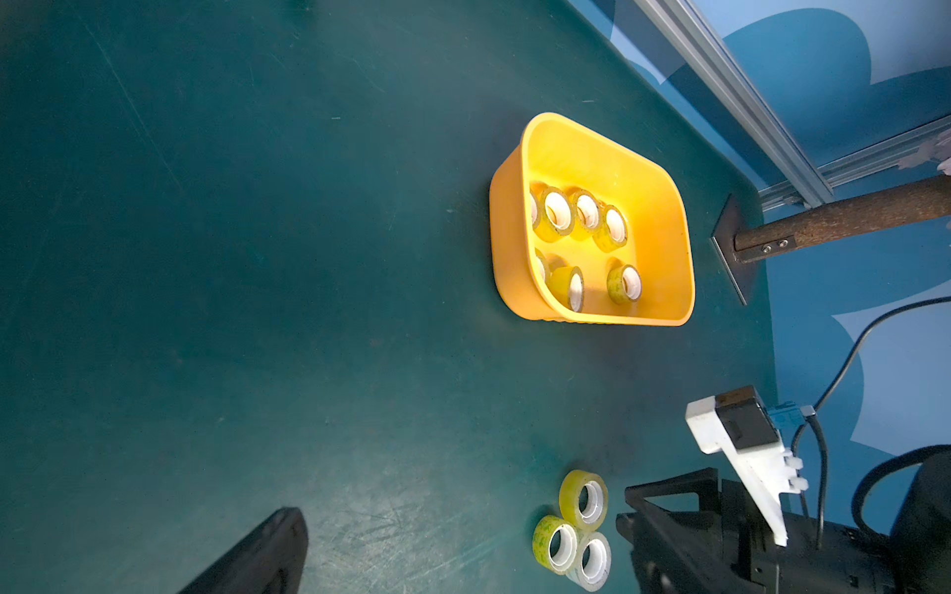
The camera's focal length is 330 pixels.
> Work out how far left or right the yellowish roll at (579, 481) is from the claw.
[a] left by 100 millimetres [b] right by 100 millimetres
b
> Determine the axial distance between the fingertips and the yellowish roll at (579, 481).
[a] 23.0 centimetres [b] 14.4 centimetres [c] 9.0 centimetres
b
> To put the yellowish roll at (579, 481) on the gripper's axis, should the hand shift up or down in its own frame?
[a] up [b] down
b
